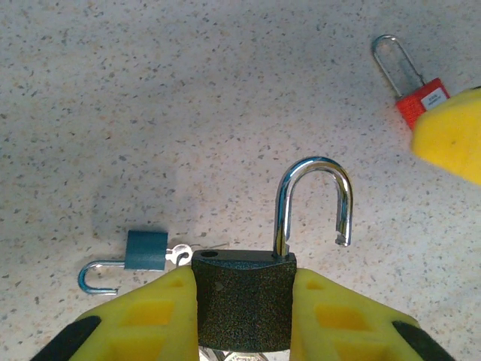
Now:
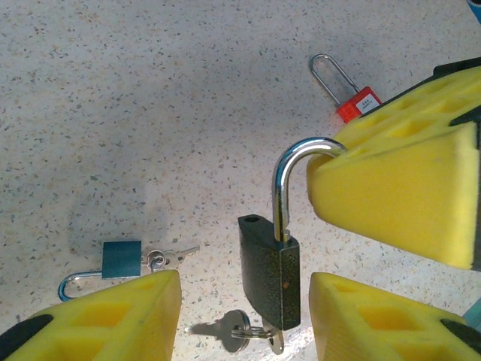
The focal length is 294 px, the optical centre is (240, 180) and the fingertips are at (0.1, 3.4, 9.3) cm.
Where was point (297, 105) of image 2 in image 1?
[352, 94]
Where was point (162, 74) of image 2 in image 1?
[205, 45]
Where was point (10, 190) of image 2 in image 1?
[34, 163]
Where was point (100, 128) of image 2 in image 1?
[133, 101]
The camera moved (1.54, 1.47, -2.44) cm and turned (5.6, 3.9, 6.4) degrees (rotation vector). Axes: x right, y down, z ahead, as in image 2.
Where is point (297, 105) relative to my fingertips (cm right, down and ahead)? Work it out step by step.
In image 1: (352, 94)
Lens distortion: small
Corrected for the turn = (352, 94) rotated by (-5.6, -3.9, -6.4) degrees = (319, 116)
Shift in x = 319 - 297 = 22 px
Pixels from centre = 319 - 240 = 79 px
Depth = (focal length * move right - pixels from centre * move ahead) / shift = (294 * 1.54 - 79 * (-2.44)) / 22 = (452.76 - (-192.76)) / 22 = 645.52 / 22 = 29.3 cm
Right of the camera = (x - centre x) * depth / focal length = (297 - 240) * 29.3 / 294 = 5.7 cm
Down from the camera = (y - centre y) * depth / focal length = (105 - 180) * 29.3 / 294 = -7.5 cm
From the fingertips = (right, down, depth) - fingertips = (5.7, -7.5, 29.3) - (0.1, 3.4, 9.3) = (5.6, -10.9, 20.0) cm
Between the fingers? no
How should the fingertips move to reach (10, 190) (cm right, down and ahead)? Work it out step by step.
In image 1: (34, 163)
Lens distortion: small
Corrected for the turn = (34, 163) rotated by (-5.6, -3.9, -6.4) degrees = (3, 217)
Shift in y = 217 - 190 = 27 px
Pixels from centre = 217 - 180 = 37 px
Depth = (focal length * move down - pixels from centre * move ahead) / shift = (294 * 1.47 - 37 * (-2.44)) / 27 = (432.18 - (-90.28)) / 27 = 522.46 / 27 = 19.4 cm
Right of the camera: about -15.5 cm
Down from the camera: about 0.7 cm
From the fingertips = (right, down, depth) - fingertips = (-15.5, 0.7, 19.4) - (0.1, 3.4, 9.3) = (-15.6, -2.7, 10.1) cm
Between the fingers? no
